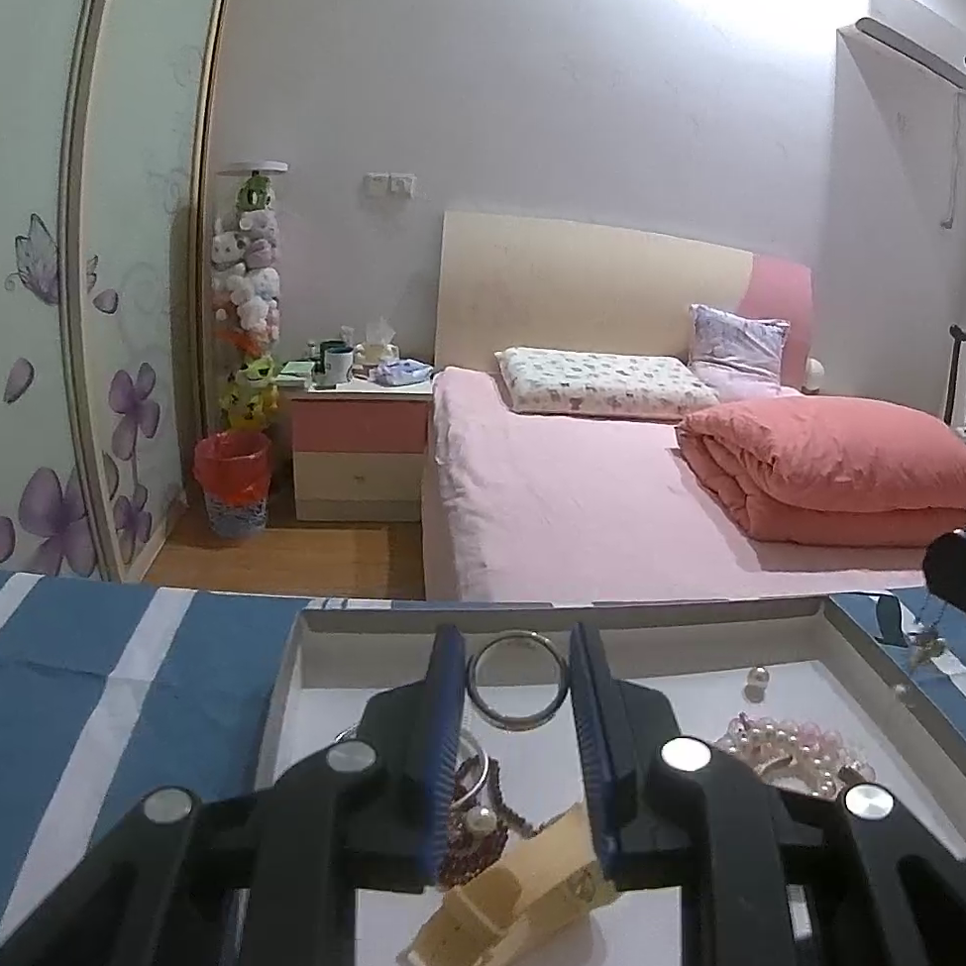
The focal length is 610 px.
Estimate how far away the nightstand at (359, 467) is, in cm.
199.4
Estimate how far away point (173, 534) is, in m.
1.76
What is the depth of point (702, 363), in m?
2.10
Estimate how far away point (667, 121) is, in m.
1.91
